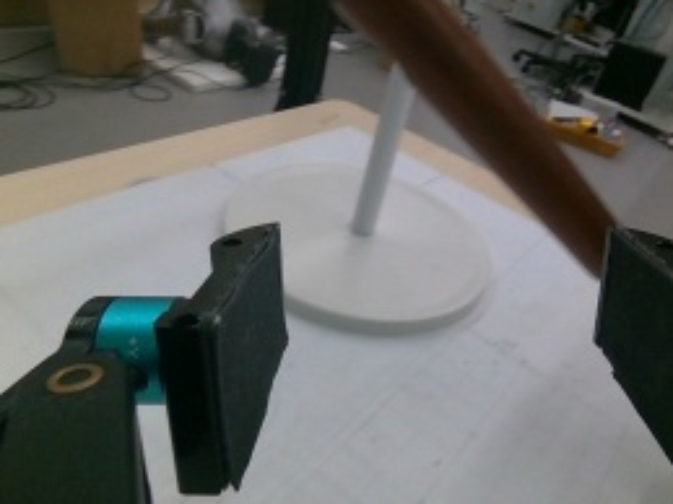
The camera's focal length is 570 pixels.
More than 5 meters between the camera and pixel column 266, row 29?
No.

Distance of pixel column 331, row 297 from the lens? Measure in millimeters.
Maybe 370 millimeters.

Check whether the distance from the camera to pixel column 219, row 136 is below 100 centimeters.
Yes.

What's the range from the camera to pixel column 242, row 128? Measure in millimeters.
Looks like 619 millimeters.

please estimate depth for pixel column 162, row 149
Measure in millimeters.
It's 546 millimeters away.

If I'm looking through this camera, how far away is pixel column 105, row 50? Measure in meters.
Its depth is about 2.100 meters.

